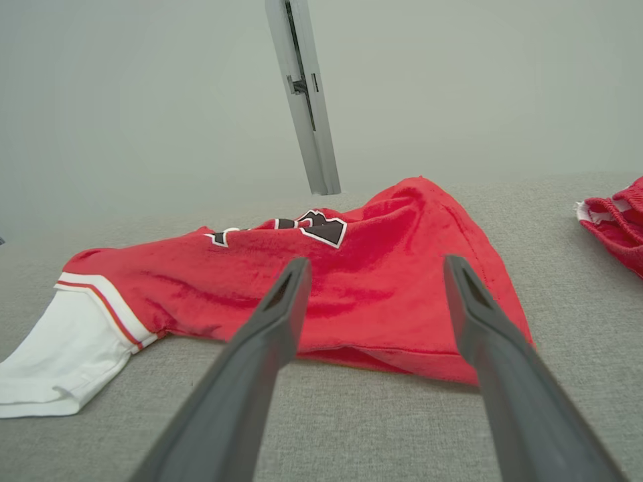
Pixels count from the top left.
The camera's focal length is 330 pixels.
Out of pixel (1, 408) and pixel (249, 189), the one further from the camera is pixel (249, 189).
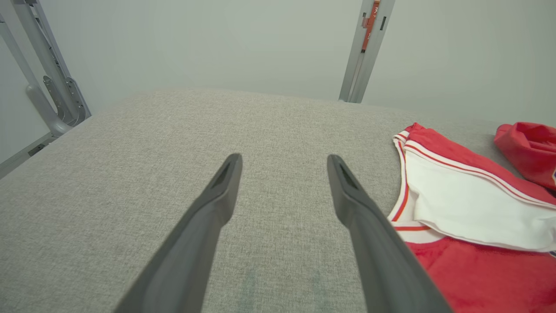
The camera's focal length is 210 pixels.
Out of pixel (107, 151) and pixel (476, 223), the one further from the camera is pixel (107, 151).
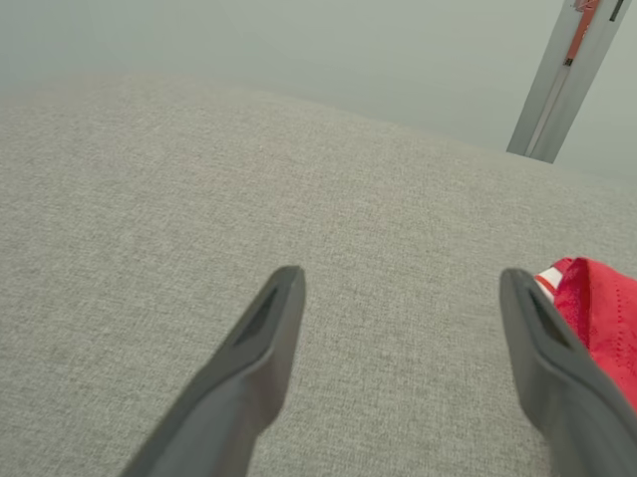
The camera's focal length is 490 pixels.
Out of pixel (380, 280) and pixel (67, 91), the one further from the camera is pixel (67, 91).
